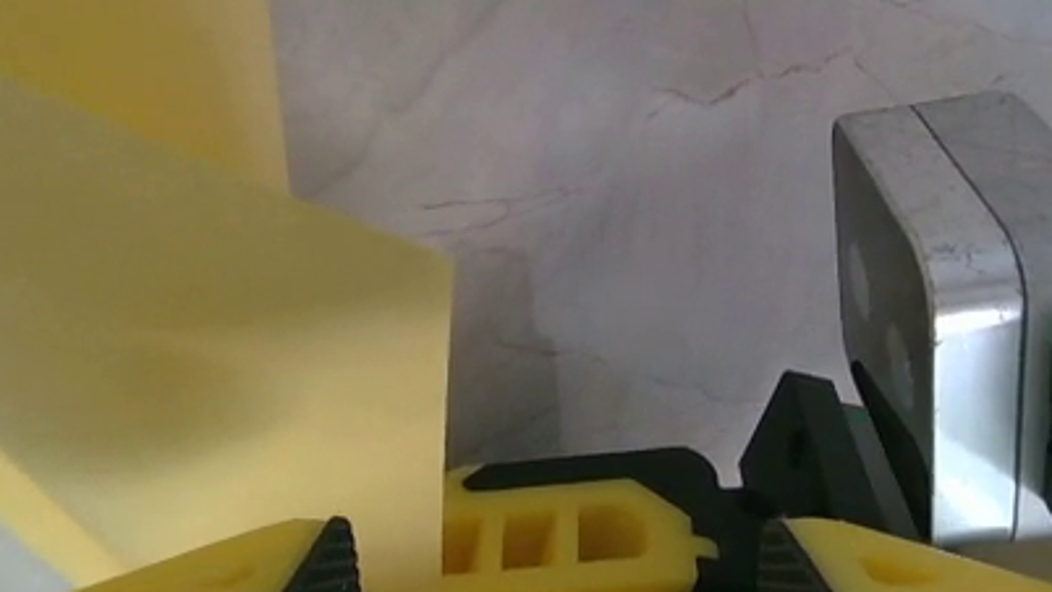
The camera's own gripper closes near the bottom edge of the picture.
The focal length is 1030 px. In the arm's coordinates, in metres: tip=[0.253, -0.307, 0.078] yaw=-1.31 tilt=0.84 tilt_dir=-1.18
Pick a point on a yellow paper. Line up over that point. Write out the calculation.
Yellow paper: at (200, 357)
Spot straight below the gripper: (336, 435)
Error right in the image ≈ -0.013 m
Error up in the image ≈ 0.014 m
Image right, in the arm's axes = (cos(yaw), sin(yaw)) = (cos(-1.31), sin(-1.31)) = (0.258, -0.966)
Image up, in the arm's axes = (-sin(yaw), cos(yaw)) = (0.966, 0.258)
Move = error right × image right + error up × image up = -0.013 × (0.258, -0.966) + 0.014 × (0.966, 0.258) = (0.010, 0.016) m
New position = tip + move = (0.253, -0.307) + (0.010, 0.016) = (0.263, -0.291) m
Length of the move = √(0.010² + 0.016²) = 0.019 m
Already lined up (within 0.02 m)? 0.019 < 0.02, so yes
